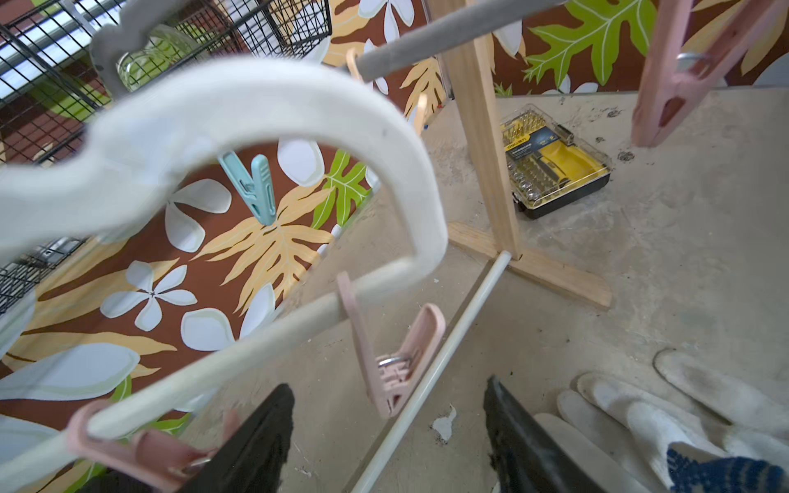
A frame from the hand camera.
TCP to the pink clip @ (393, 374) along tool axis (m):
0.014
